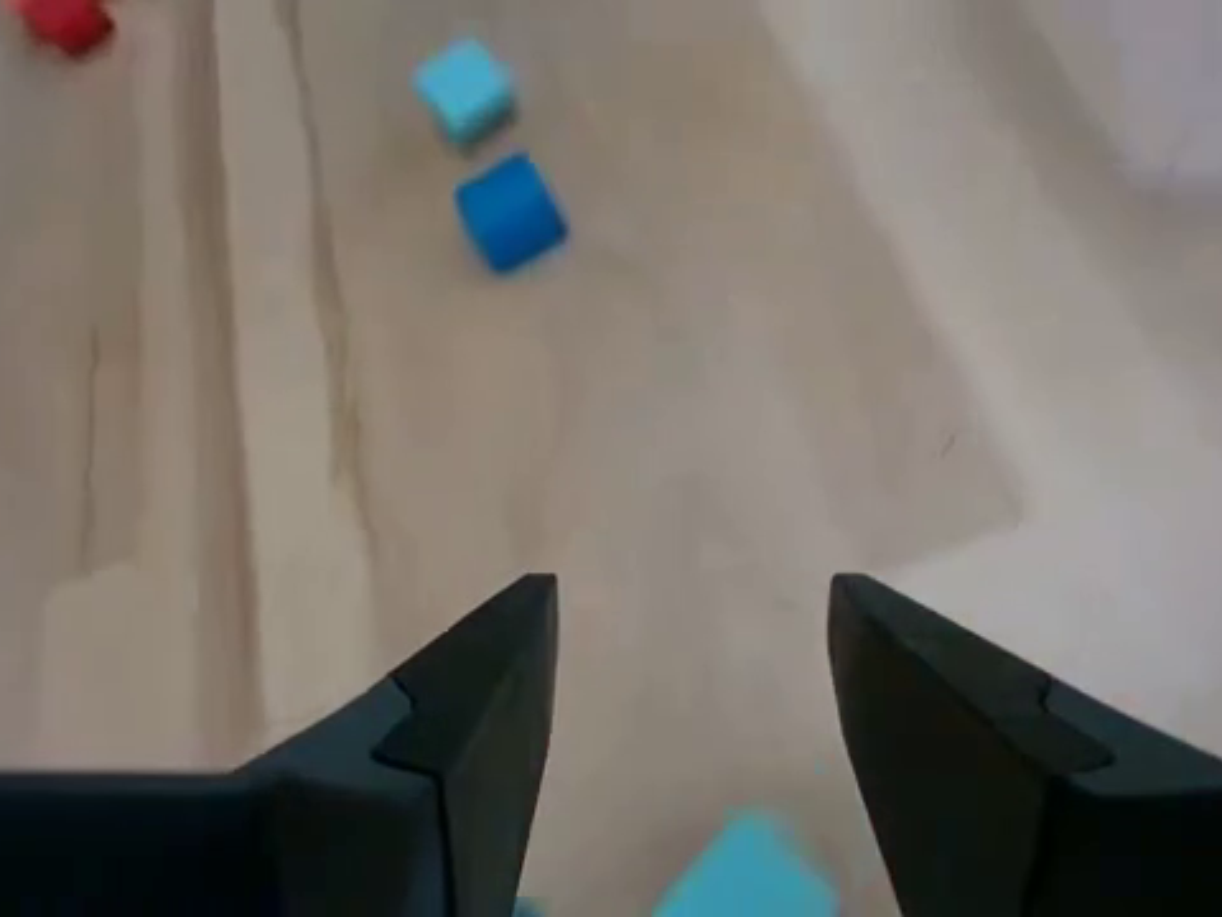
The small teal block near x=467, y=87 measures 3.2 centimeters across.
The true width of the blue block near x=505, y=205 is 3.1 centimeters.
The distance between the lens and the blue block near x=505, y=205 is 28.4 centimeters.
